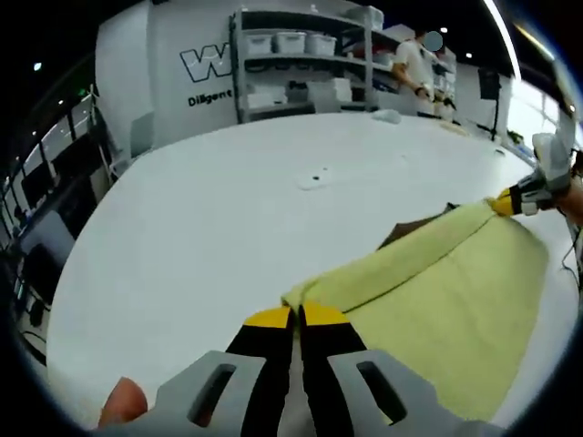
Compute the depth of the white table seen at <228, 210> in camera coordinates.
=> around 23.0cm
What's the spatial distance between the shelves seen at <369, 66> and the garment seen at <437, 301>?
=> around 254.0cm
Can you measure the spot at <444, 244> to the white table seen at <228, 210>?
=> around 24.6cm
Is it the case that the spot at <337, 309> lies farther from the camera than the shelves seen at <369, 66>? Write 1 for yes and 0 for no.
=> 0
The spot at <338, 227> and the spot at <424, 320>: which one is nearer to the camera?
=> the spot at <424, 320>
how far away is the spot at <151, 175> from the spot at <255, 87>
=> around 180.6cm
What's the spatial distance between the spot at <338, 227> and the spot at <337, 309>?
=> around 9.6cm
